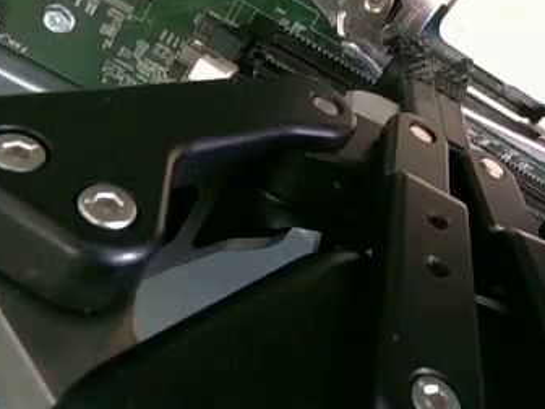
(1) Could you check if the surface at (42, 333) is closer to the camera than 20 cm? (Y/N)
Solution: Y
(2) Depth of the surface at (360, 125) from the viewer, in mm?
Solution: about 120 mm
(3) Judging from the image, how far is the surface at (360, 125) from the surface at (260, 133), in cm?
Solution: about 2.8 cm
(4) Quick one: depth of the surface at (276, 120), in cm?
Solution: about 10.3 cm
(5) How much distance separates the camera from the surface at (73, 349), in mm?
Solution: about 73 mm
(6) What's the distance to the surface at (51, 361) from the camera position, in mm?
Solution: about 71 mm
